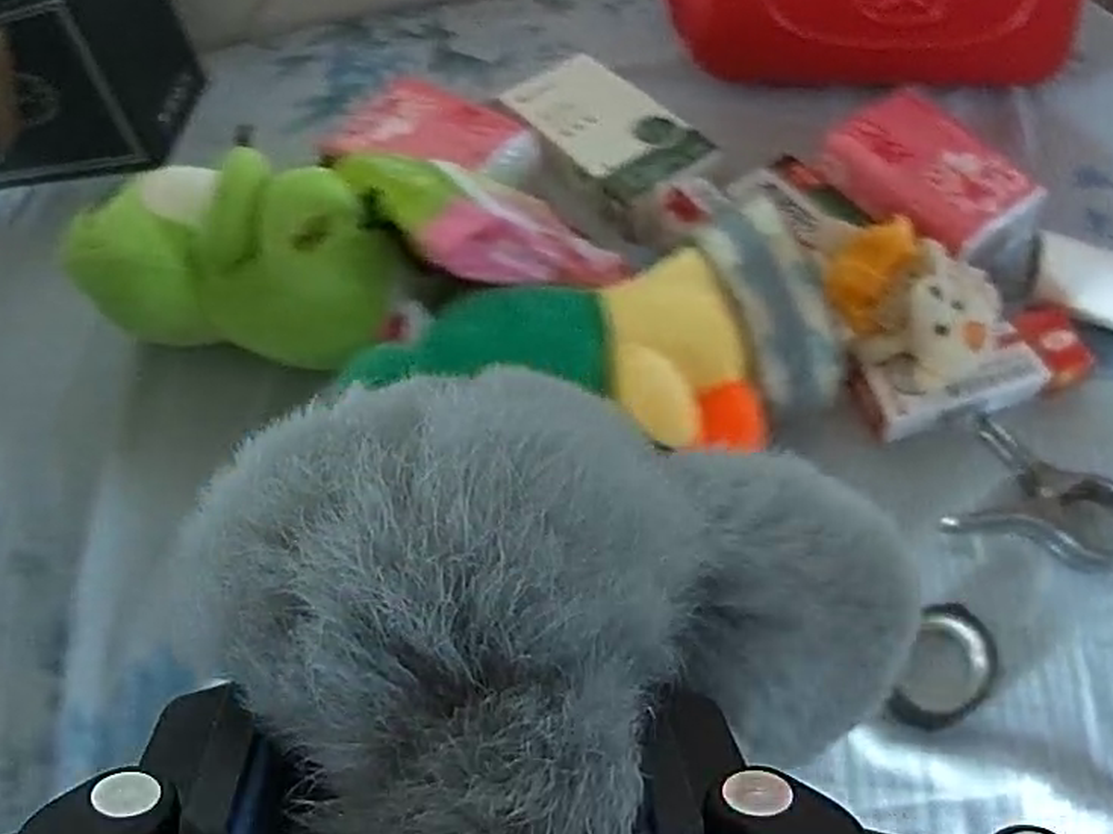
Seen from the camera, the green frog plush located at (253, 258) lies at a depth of 452mm.
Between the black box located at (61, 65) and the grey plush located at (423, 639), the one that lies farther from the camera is the black box.
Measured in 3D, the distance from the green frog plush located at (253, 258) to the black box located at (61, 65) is 263mm.
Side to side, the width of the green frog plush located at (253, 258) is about 100mm.
